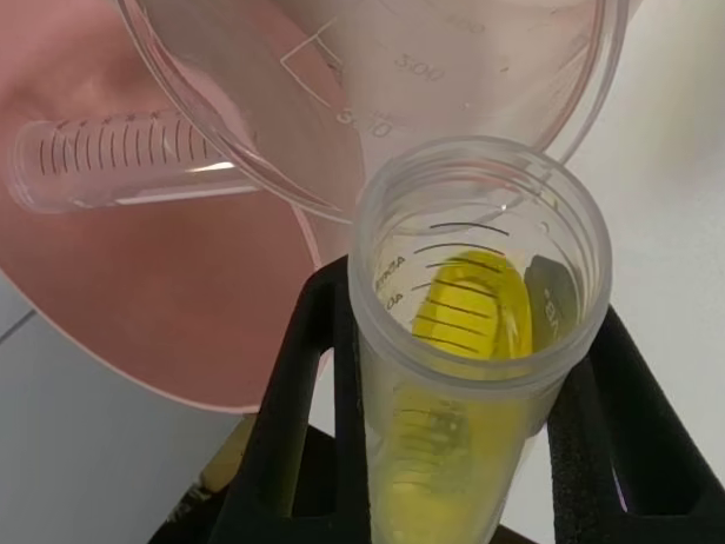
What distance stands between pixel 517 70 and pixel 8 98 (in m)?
0.165

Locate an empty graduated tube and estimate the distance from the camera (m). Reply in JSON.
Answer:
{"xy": [111, 159], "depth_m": 0.244}

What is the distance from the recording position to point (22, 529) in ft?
1.660

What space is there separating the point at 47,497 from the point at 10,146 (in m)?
0.340

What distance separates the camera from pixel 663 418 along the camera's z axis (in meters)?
0.087

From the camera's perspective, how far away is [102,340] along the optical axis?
278 millimetres

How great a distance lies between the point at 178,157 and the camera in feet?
0.779

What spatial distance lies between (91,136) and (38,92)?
31mm

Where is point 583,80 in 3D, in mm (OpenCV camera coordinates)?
(29, -25, 98)

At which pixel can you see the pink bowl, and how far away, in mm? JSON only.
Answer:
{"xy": [133, 290], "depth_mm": 287}

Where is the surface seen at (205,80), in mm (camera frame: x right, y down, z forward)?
(-28, -34, 137)

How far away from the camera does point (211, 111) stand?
0.137 m

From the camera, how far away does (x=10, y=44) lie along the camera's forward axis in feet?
0.787

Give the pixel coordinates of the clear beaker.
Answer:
(359, 67)

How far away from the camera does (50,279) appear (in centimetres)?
27.7

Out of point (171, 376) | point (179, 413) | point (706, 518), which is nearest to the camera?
point (706, 518)

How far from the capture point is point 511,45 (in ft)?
0.679

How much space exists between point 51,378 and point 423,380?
0.430 m

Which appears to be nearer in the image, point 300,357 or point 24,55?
point 300,357

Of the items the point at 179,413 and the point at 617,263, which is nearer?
the point at 617,263
